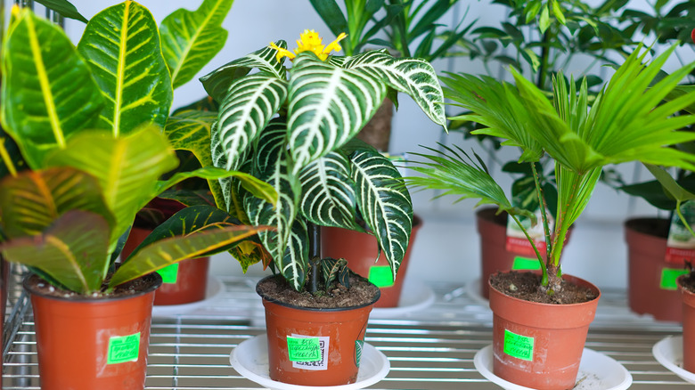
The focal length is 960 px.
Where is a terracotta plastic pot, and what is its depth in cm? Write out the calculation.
Position in the image: (314, 343)
Edge pixels: (268, 341), (363, 345)
Span in pixels = sqrt((363 - 268)**2 + (345 - 341)**2) = 95 px
Physical span ~ 8.9 cm
Depth = focal length * physical span / span in pixels = 960 * 8.9 / 95 = 89.9 cm
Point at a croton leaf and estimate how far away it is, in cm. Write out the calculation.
Position in the image: (182, 249)
Edge pixels: (109, 283), (264, 226)
Span in pixels = sqrt((264 - 109)**2 + (283 - 226)**2) = 165 px
Physical span ~ 13.9 cm
Depth = focal length * physical span / span in pixels = 960 * 13.9 / 165 = 80.9 cm
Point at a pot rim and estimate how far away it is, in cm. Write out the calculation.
Position in the image: (93, 299)
Edge pixels: (25, 290), (160, 285)
Span in pixels = sqrt((160 - 25)**2 + (290 - 285)**2) = 135 px
Physical span ~ 12.3 cm
Depth = focal length * physical span / span in pixels = 960 * 12.3 / 135 = 87.5 cm
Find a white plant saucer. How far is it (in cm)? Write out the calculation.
Position in the image: (192, 305)
Edge pixels: (152, 316), (224, 285)
Span in pixels = sqrt((224 - 152)**2 + (316 - 285)**2) = 78 px
Physical span ~ 9.4 cm
Depth = focal length * physical span / span in pixels = 960 * 9.4 / 78 = 115.7 cm
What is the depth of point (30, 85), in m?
0.764
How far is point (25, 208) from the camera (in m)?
0.755
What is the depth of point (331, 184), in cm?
87.1
